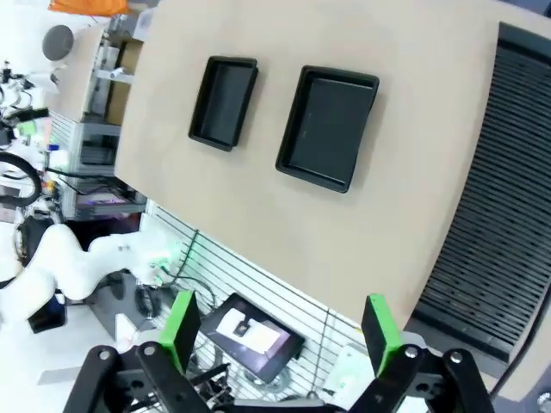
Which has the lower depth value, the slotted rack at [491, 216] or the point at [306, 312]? The slotted rack at [491, 216] is closest.
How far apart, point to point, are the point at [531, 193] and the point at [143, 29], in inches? Estimated: 106.5 in.
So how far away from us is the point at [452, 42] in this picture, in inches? I'd estimate 14.4 in.
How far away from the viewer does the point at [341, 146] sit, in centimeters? 49.0 cm, roughly.
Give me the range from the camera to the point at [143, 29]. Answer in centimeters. The camera is 205.1 cm from the point at [143, 29].
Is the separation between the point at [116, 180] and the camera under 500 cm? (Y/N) Y
